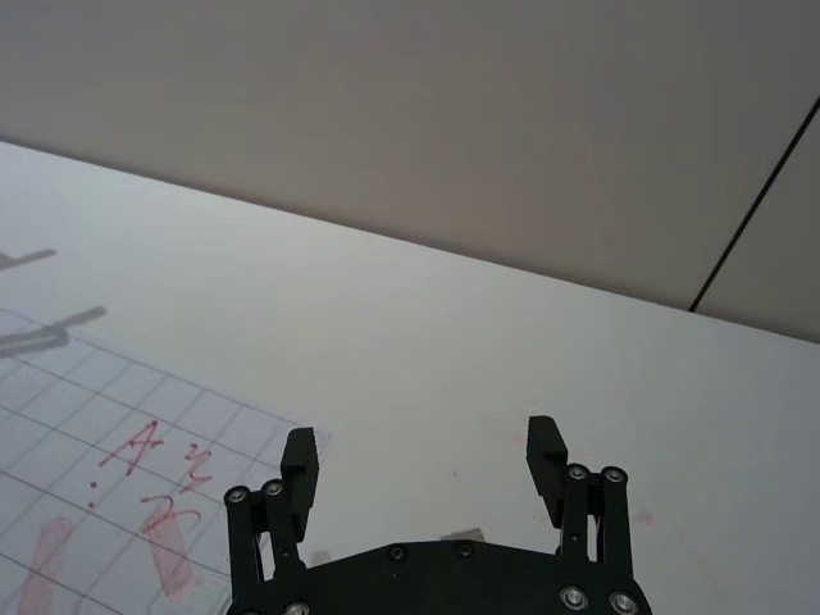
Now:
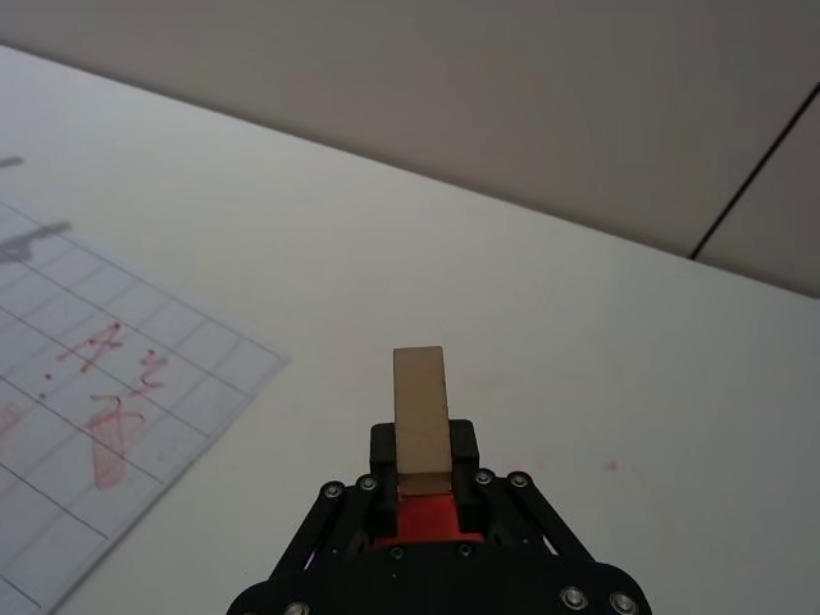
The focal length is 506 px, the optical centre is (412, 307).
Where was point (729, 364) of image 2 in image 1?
[743, 411]
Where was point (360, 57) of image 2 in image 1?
[368, 143]
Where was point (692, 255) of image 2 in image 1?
[691, 308]
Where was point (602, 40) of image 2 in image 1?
[589, 119]
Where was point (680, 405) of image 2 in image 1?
[702, 454]
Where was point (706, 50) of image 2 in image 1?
[683, 125]
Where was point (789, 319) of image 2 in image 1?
[794, 365]
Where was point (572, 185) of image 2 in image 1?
[570, 249]
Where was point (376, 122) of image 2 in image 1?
[383, 200]
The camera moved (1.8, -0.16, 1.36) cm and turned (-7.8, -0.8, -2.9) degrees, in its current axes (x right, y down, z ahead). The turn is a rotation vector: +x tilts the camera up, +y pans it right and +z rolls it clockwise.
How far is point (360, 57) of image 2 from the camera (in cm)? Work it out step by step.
Match in image 1: (368, 143)
Lens distortion: small
Without the rotation = (368, 143) rotated by (7.8, 0.8, 2.9) degrees = (383, 61)
Disparity in x = 383 − 360 = 23 px
Pixels from centre = 383 − 412 = -29 px
Depth = (focal length × move right − pixels from centre × move ahead) ÷ disparity = (506 × 1.8 − (-29) × 1.36) ÷ 23 = (910.8 − (-39.44)) ÷ 23 = 950.24 ÷ 23 = 41.3 cm
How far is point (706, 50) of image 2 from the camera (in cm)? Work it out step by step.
Match in image 1: (683, 125)
Lens distortion: small
Without the rotation = (683, 125) rotated by (7.8, 0.8, 2.9) degrees = (720, 56)
Disparity in x = 720 − 706 = 14 px
Pixels from centre = 720 − 412 = 308 px
Depth = (focal length × move right − pixels from centre × move ahead) ÷ disparity = (506 × 1.8 − 308 × 1.36) ÷ 14 = (910.8 − 418.88) ÷ 14 = 491.92 ÷ 14 = 35.1 cm
